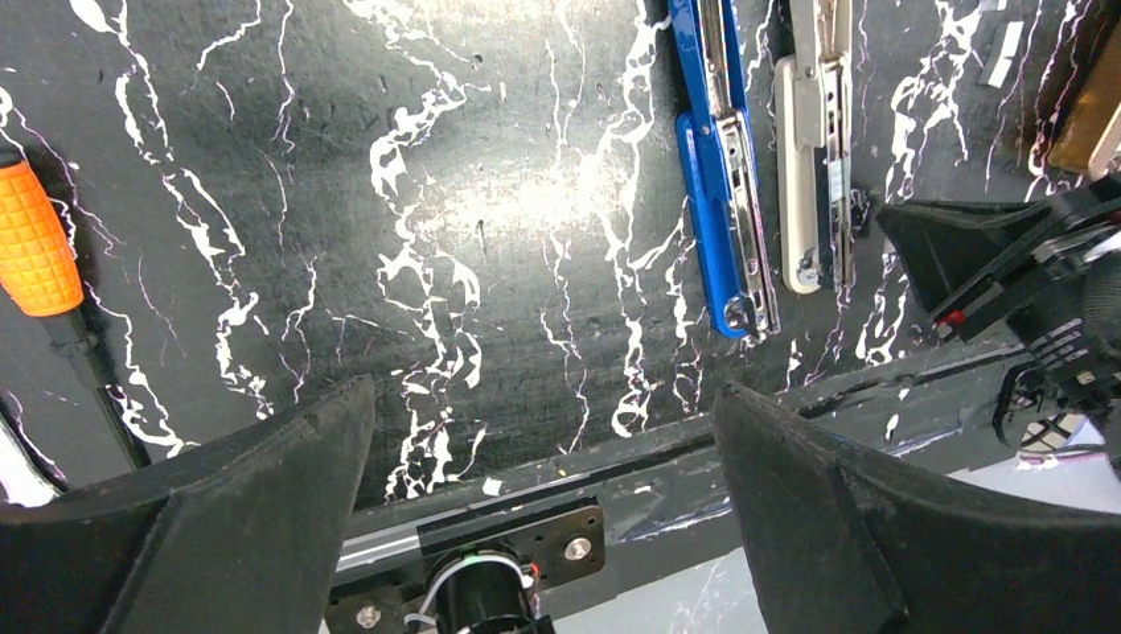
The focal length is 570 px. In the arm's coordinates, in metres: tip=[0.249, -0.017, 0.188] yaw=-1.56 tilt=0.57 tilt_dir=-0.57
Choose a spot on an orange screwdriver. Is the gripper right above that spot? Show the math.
Orange screwdriver: at (40, 280)
Spot straight below the gripper: (434, 231)
Gap right in the image ≈ -0.164 m
Gap up in the image ≈ -0.002 m
Image right, in the arm's axes = (cos(yaw), sin(yaw)) = (cos(-1.56), sin(-1.56)) = (0.011, -1.000)
Image up, in the arm's axes = (-sin(yaw), cos(yaw)) = (1.000, 0.011)
Move = gap right × image right + gap up × image up = -0.164 × (0.011, -1.000) + (-0.002) × (1.000, 0.011) = (-0.004, 0.164) m
Goal = tip + move = (0.249, -0.017) + (-0.004, 0.164) = (0.245, 0.147) m
Distance to move = √((-0.004)² + 0.164²) = 0.164 m
Lined up (within 0.02 m)? 0.164 ≥ 0.02, so no
